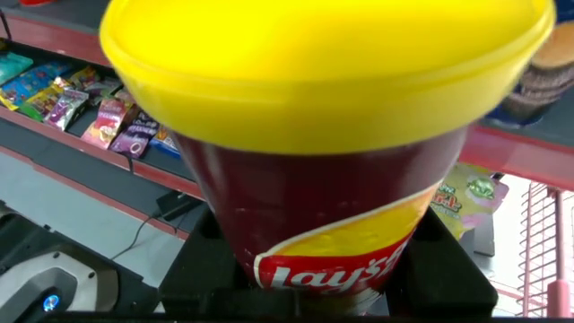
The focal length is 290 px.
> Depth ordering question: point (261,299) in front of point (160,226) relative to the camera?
Yes.
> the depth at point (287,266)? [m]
0.067
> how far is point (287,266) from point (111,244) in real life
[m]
1.401
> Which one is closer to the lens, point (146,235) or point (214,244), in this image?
point (214,244)
